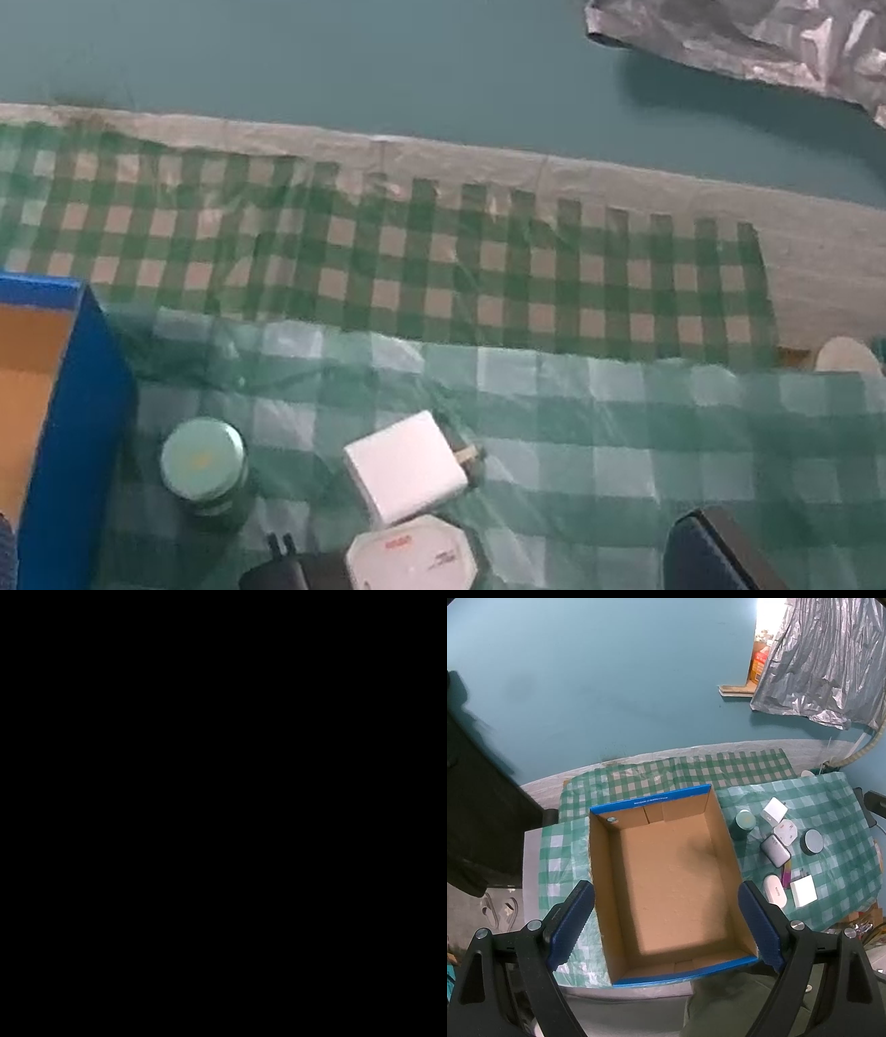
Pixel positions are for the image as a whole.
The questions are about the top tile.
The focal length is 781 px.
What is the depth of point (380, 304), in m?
0.86
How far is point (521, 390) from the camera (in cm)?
44.7
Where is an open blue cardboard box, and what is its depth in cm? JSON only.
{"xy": [50, 564], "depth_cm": 32.5}
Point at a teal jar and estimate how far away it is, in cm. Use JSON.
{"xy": [206, 469], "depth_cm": 35.9}
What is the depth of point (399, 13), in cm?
75.6
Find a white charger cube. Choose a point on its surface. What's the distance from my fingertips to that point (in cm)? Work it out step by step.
Where the fingertips would meet: at (346, 508), depth ≈ 12.9 cm
White charger cube: at (398, 465), depth ≈ 39.7 cm
Forward = object depth - fingertip depth = 39.7 - 12.9 = 26.8 cm
Right of the fingertips ≈ 2.9 cm
Down from the fingertips ≈ 5.3 cm
Straight-line distance = sqrt(forward^2 + right^2 + down^2) = sqrt(26.8^2 + 2.9^2 + 5.3^2) = 27.5 cm
